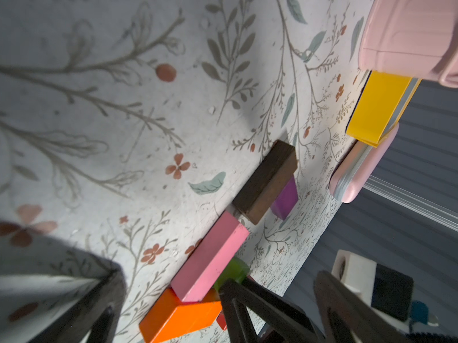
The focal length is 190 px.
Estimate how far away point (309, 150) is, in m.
0.211
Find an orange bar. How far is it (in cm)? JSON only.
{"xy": [174, 318], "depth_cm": 12.6}
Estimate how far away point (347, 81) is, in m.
0.201
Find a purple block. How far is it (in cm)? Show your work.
Location: (287, 199)
Edges: (276, 215), (296, 187)
Size in the image = sqrt((296 - 276)**2 + (215 - 187)**2) = 34 px
Actual size ~ 3.3 cm
Depth = focal length * actual size / size in the image = 190 * 3.3 / 34 = 18.4 cm
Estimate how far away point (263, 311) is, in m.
0.158
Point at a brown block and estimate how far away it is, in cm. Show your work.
Location: (260, 191)
Edges: (243, 214), (293, 146)
Size in the image = sqrt((293 - 243)**2 + (214 - 146)**2) = 84 px
Actual size ~ 6.0 cm
Depth = focal length * actual size / size in the image = 190 * 6.0 / 84 = 13.6 cm
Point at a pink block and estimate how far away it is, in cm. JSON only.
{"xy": [195, 277], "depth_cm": 12.7}
